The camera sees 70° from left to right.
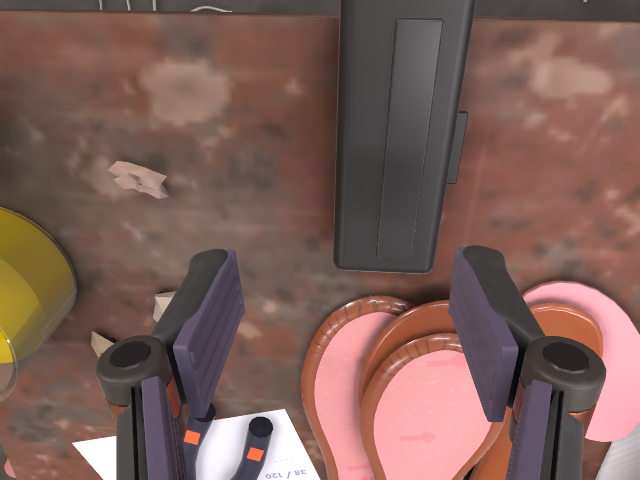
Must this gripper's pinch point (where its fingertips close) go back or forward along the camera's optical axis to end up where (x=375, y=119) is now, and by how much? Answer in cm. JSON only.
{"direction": "forward", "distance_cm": 3.5}

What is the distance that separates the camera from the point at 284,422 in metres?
0.301

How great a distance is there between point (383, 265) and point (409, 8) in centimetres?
10.2

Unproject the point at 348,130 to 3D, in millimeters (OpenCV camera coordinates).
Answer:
(11, -42, 173)

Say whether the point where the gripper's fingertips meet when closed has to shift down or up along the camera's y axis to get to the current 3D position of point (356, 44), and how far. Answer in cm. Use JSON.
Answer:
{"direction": "up", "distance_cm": 8.6}

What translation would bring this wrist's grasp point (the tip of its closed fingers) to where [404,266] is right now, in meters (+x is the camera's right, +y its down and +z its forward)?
(0.030, -0.006, 0.067)

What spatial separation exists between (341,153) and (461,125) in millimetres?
48

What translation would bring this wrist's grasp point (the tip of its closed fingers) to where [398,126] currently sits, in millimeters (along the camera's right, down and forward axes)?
(22, -60, 34)

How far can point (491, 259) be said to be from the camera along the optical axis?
12.6 centimetres

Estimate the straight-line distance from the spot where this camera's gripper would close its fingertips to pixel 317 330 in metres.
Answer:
0.130

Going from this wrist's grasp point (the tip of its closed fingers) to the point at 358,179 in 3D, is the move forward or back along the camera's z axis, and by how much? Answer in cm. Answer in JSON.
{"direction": "forward", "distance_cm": 4.8}

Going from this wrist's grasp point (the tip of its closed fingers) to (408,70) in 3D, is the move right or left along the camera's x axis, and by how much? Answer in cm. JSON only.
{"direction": "right", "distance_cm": 2.4}

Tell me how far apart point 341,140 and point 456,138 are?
0.045 meters

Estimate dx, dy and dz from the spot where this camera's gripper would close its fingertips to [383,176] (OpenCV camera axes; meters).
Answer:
(0.018, -0.043, 0.045)

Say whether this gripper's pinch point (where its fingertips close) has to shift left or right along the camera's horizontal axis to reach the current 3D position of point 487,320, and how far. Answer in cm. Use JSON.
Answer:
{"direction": "right", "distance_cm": 3.2}

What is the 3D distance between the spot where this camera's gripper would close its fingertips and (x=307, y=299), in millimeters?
116

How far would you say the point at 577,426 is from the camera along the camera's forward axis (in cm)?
8.8

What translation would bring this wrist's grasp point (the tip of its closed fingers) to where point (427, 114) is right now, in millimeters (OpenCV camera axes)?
(32, -64, 31)

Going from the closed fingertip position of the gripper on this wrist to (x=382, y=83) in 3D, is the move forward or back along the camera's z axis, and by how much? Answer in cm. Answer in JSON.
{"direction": "forward", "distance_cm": 2.9}

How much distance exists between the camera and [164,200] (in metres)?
0.225
